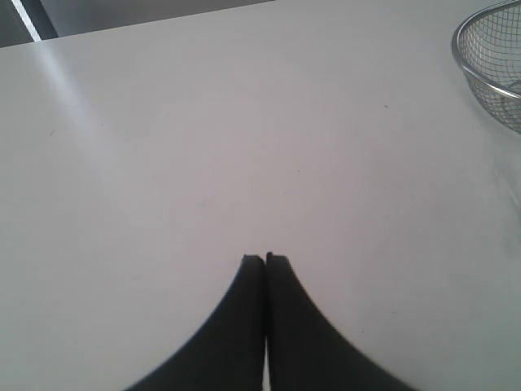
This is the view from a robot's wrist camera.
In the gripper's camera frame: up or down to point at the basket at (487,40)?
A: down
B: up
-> B
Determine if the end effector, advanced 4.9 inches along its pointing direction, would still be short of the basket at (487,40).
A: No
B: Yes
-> B
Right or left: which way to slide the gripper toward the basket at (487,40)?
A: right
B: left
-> A
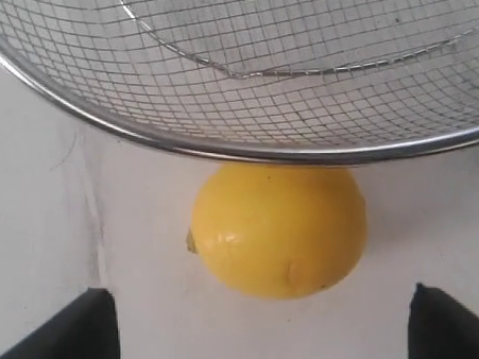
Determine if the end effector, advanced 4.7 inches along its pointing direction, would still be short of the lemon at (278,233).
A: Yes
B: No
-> B
